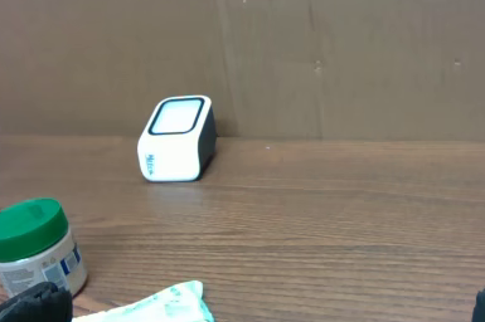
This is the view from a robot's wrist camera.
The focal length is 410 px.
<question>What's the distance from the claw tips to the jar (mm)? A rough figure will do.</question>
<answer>I estimate 323 millimeters.</answer>
